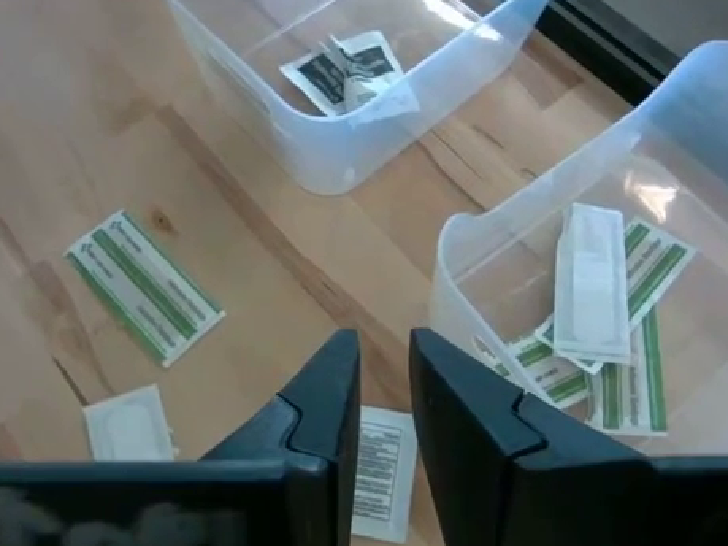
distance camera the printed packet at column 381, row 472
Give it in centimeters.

About 24.0 centimeters.

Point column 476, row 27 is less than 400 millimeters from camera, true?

yes

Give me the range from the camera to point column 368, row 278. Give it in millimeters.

Depth: 277 millimeters.

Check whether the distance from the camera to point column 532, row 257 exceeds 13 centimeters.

yes

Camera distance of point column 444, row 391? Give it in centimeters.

Somewhere near 8.3 centimeters.

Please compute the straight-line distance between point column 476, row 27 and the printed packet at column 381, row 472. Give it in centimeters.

Best guess: 21.3 centimeters.

